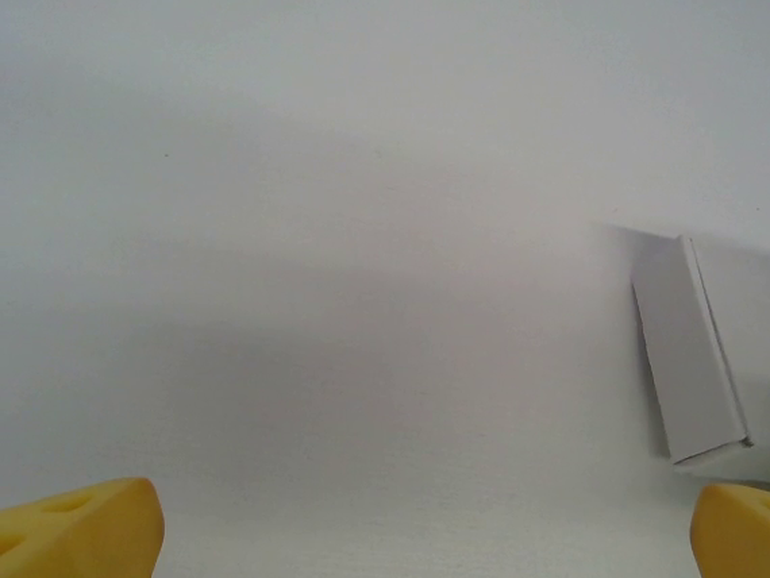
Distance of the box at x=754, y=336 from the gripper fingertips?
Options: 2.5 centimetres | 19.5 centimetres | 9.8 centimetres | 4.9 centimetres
19.5 centimetres
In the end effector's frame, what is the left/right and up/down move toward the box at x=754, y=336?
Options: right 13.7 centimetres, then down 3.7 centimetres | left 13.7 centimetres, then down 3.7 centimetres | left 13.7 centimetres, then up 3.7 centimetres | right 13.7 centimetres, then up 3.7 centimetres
right 13.7 centimetres, then down 3.7 centimetres
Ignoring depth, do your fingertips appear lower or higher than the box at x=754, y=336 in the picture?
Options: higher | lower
lower
